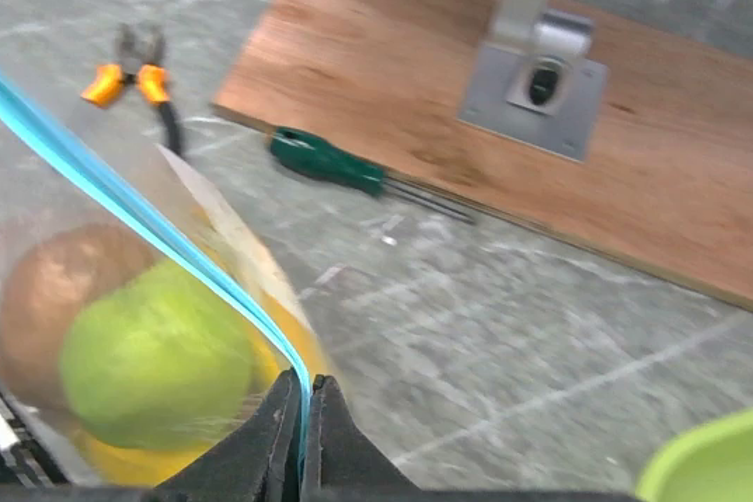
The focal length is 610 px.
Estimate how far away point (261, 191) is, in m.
0.436
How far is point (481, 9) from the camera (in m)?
0.498
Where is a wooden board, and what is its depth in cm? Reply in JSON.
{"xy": [686, 195], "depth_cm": 44.2}
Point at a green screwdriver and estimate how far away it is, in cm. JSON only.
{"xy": [306, 153], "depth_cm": 42.6}
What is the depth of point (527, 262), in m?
0.426
